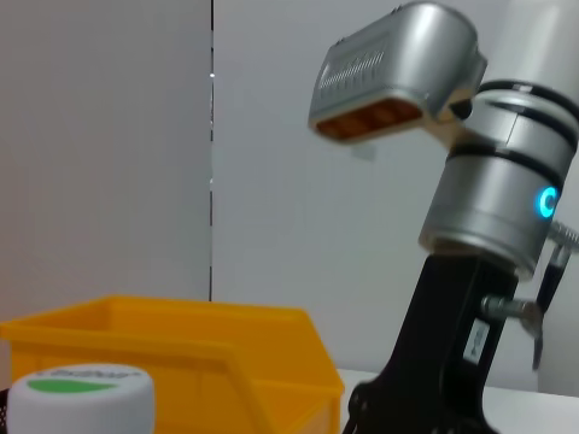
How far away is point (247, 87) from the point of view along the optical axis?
3.033ft

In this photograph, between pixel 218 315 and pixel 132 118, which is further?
pixel 132 118

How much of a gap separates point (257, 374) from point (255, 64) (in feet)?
1.466

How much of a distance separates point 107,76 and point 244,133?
22.5 cm

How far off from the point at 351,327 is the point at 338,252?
0.308 feet

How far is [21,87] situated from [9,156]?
0.199 feet

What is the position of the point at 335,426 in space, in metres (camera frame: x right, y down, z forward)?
(0.036, 0.164, 0.574)

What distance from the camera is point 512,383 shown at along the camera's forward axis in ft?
2.762

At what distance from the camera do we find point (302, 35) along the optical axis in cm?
89.7

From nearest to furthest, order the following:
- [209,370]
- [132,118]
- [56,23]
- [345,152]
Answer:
[209,370], [56,23], [132,118], [345,152]

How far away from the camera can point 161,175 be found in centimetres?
84.4

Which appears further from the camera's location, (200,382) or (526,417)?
(526,417)

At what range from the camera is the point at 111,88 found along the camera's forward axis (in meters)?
0.754

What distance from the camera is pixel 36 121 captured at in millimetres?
659

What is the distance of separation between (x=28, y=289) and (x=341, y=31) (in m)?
0.464

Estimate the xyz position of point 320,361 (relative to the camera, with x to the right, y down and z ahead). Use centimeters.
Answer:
(2.5, 11.6, 59.0)

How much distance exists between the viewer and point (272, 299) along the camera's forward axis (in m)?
0.935

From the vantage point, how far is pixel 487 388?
0.822 meters

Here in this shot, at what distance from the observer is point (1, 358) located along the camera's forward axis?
2.078 ft

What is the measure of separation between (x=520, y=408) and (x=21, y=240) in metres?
0.513

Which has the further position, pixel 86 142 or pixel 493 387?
pixel 493 387

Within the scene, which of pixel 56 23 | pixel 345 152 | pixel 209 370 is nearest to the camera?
pixel 209 370

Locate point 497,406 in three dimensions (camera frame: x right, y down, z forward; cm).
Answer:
(21.6, 19.7, 75.7)
